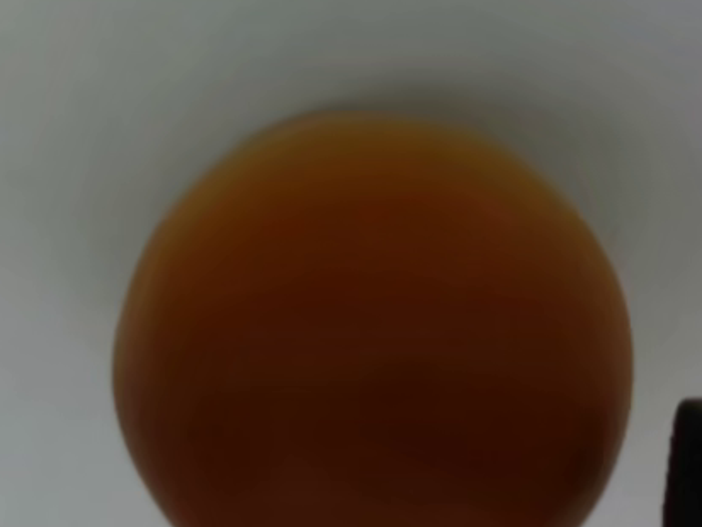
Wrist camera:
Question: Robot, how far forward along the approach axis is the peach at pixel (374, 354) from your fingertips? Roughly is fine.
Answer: 0.02 meters

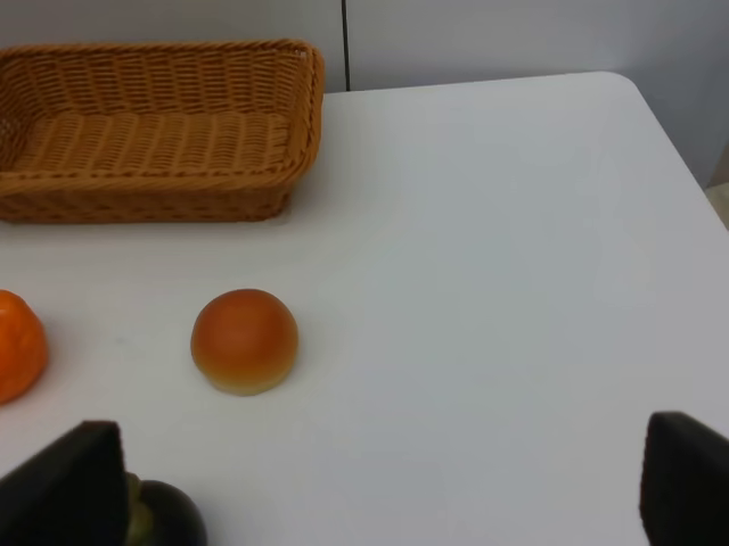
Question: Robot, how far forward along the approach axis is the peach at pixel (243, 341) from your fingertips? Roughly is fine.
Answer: 0.27 meters

